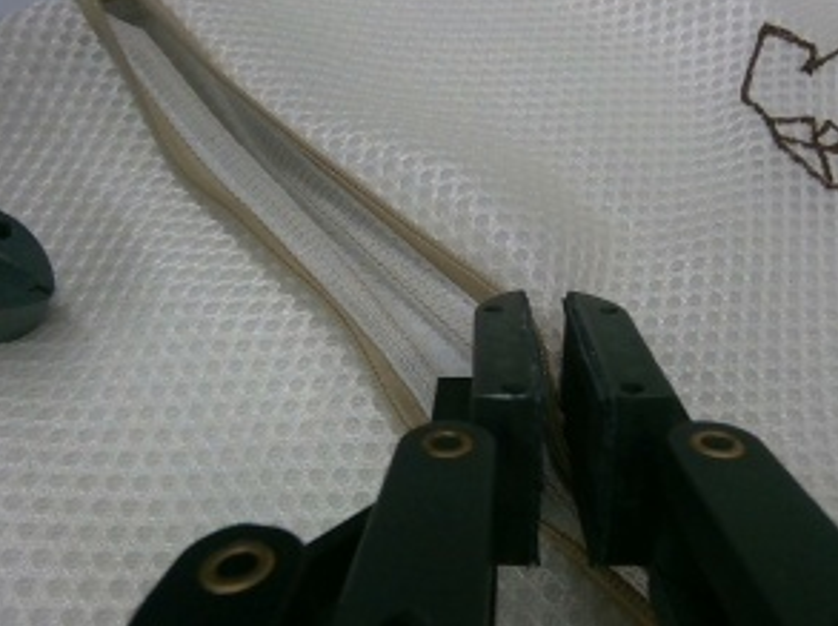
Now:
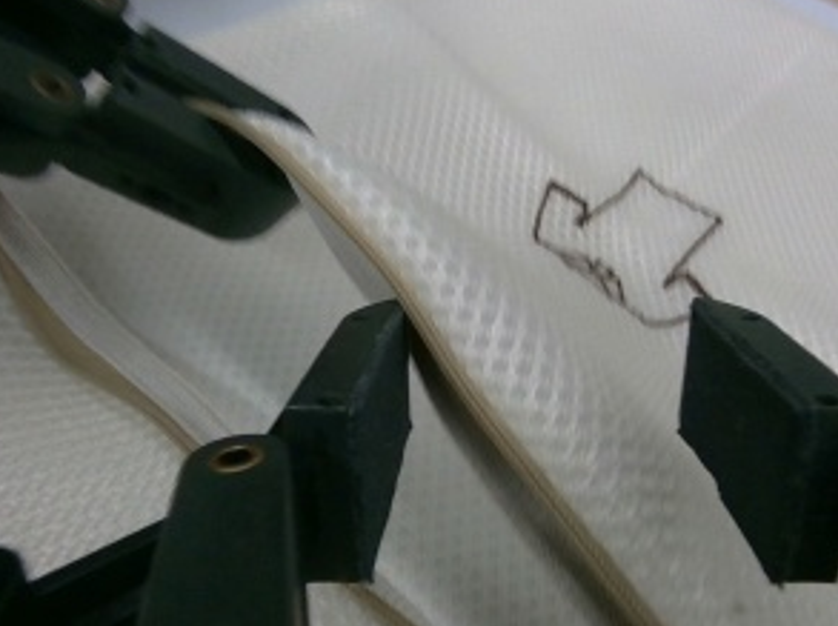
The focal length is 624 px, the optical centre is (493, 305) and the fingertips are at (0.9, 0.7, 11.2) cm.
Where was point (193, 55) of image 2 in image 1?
out of view
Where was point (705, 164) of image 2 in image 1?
out of view
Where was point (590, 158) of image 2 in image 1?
out of view
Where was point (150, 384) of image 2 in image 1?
[304, 253]
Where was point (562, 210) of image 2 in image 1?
[782, 56]
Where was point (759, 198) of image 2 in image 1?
out of view
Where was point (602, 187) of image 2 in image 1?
[833, 31]
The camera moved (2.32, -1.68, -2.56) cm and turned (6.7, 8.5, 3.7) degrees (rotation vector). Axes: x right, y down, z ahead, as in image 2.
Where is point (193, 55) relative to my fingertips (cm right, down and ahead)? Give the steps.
Match in image 1: out of view, so can't triangulate
Estimated depth ≈ 9.8 cm
Right of the camera = (x − centre x) × depth / focal length = (193 − 493) × 9.8 / 624 = -4.7 cm
Down from the camera = (y − centre y) × depth / focal length = (55 − 305) × 9.8 / 624 = -3.9 cm
Offset = (right, down, depth) − fingertips = (-4.7, -3.9, 9.8) − (0.9, 0.7, 11.2) = (-5.6, -4.6, -1.4) cm
Between the fingers? no
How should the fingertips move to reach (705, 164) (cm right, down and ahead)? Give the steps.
Match in image 1: out of view, so can't triangulate
Estimated depth ≈ 21.7 cm
Right of the camera = (x − centre x) × depth / focal length = (705 − 493) × 21.7 / 624 = 7.4 cm
Down from the camera = (y − centre y) × depth / focal length = (164 − 305) × 21.7 / 624 = -4.9 cm
Offset = (right, down, depth) − fingertips = (7.4, -4.9, 21.7) − (0.9, 0.7, 11.2) = (6.5, -5.6, 10.5) cm
Between the fingers? no
